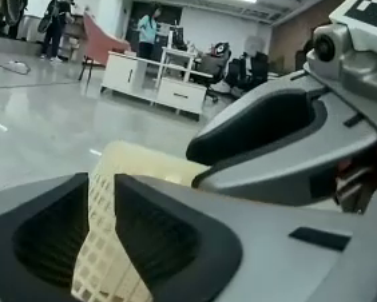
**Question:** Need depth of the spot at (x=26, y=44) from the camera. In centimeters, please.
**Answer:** 289.3 centimeters.

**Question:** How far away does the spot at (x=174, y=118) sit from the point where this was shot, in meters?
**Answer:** 1.758 meters.

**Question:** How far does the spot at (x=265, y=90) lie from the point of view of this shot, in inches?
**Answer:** 6.2 inches.

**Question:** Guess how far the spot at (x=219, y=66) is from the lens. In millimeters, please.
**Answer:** 3755 millimeters.

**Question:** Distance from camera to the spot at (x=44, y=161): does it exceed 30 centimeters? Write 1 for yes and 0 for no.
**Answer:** 1

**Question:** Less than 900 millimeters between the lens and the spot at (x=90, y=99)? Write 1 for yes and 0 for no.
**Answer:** 0

